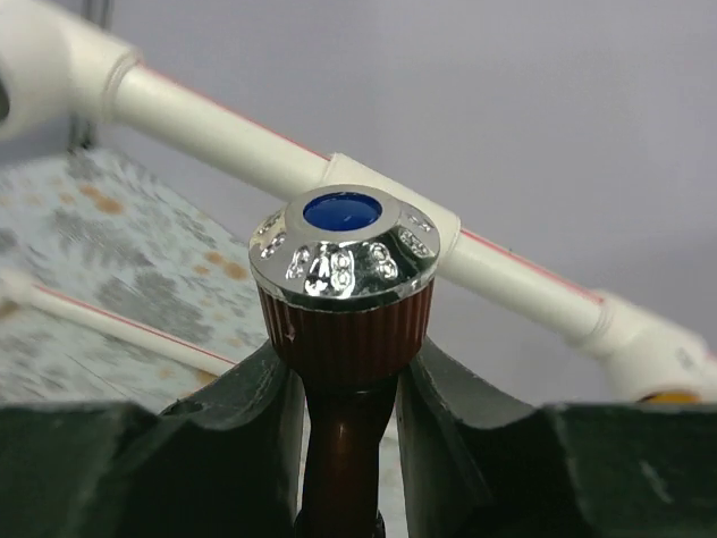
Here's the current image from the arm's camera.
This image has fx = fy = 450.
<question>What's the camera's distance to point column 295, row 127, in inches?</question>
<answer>25.3</answer>
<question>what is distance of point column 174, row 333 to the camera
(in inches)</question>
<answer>22.2</answer>
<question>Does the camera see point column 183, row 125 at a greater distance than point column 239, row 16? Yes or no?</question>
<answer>no</answer>
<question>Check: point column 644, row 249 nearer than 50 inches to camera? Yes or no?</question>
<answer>yes</answer>
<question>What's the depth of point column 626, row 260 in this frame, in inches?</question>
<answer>21.4</answer>
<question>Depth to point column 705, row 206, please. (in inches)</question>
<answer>19.4</answer>
